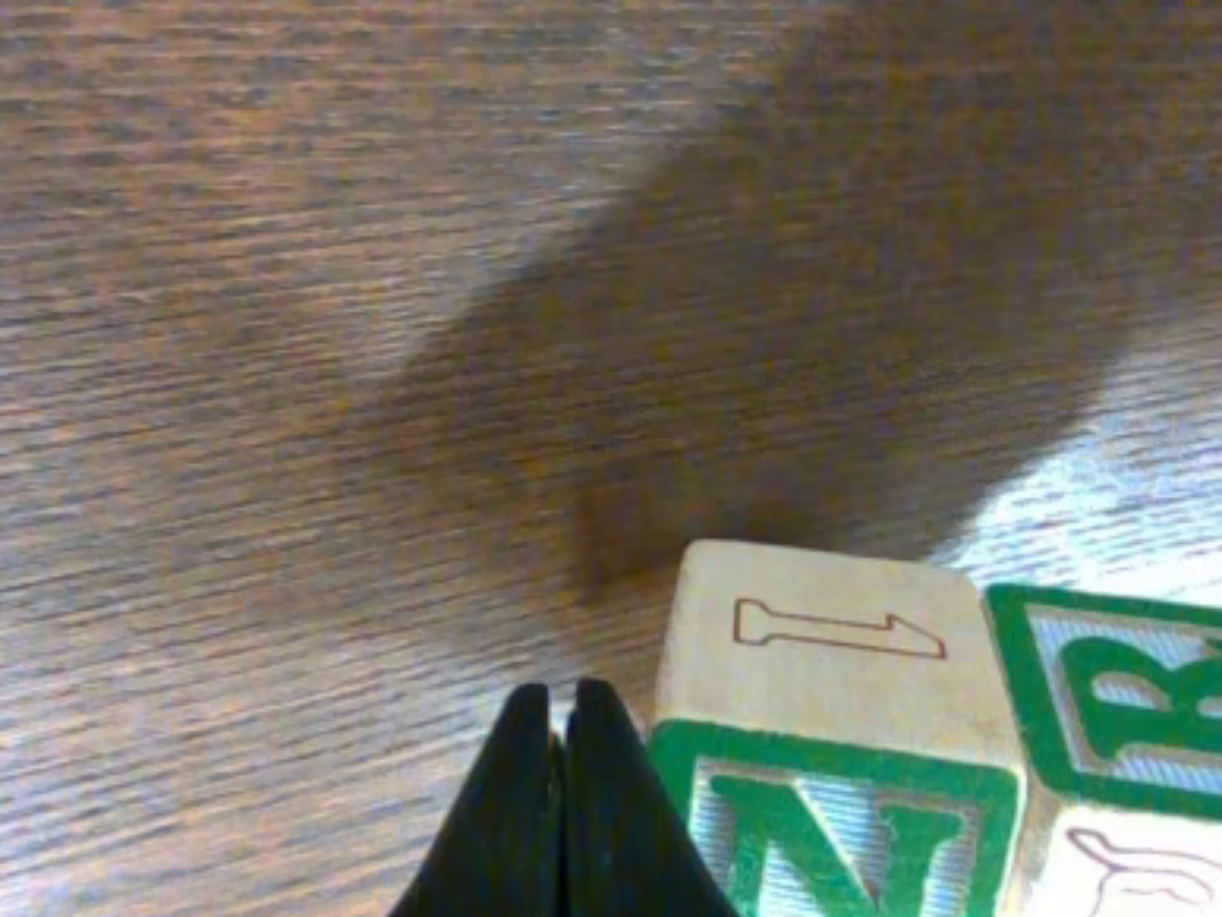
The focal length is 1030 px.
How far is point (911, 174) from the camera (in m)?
0.10
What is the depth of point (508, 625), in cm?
10.8
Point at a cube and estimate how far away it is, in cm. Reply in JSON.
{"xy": [836, 738], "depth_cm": 8.1}
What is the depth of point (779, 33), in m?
0.10
